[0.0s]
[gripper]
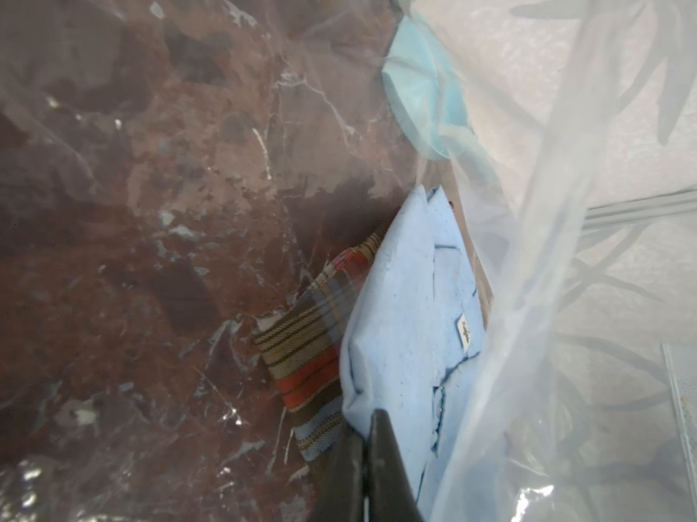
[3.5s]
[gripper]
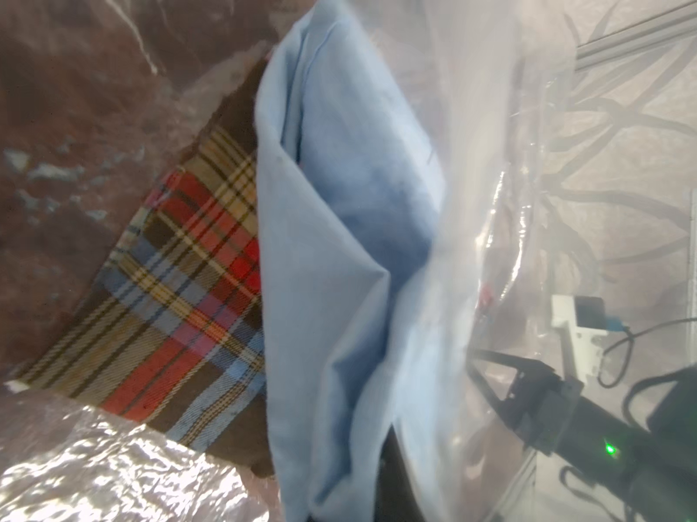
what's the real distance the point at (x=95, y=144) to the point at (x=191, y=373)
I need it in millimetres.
Going straight from the point at (x=95, y=144) to the point at (x=191, y=373) covers 99 mm.
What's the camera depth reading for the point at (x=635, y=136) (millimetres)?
The z-distance from the camera to the point at (x=635, y=136) is 498 mm.
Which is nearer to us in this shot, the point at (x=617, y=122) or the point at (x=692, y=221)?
The point at (x=617, y=122) and the point at (x=692, y=221) differ in depth, and the closer of them is the point at (x=692, y=221).
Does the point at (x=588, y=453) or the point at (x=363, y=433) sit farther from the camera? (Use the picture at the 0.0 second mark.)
Checking the point at (x=588, y=453) against the point at (x=363, y=433), the farther from the camera turns out to be the point at (x=588, y=453).
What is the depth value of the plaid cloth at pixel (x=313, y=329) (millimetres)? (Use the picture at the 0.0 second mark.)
The plaid cloth at pixel (x=313, y=329) appears at a camera distance of 173 mm.
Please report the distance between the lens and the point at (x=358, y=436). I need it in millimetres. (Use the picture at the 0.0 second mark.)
The point at (x=358, y=436) is at a depth of 81 mm.
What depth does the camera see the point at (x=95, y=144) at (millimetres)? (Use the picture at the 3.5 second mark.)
Seen from the camera, the point at (x=95, y=144) lies at a depth of 121 mm.
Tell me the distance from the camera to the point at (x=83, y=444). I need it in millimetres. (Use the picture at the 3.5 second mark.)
From the lens, the point at (x=83, y=444) is about 122 mm away.
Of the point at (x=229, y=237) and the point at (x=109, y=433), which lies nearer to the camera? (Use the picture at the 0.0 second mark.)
Between the point at (x=109, y=433) and the point at (x=229, y=237), the nearer to the camera turns out to be the point at (x=109, y=433).
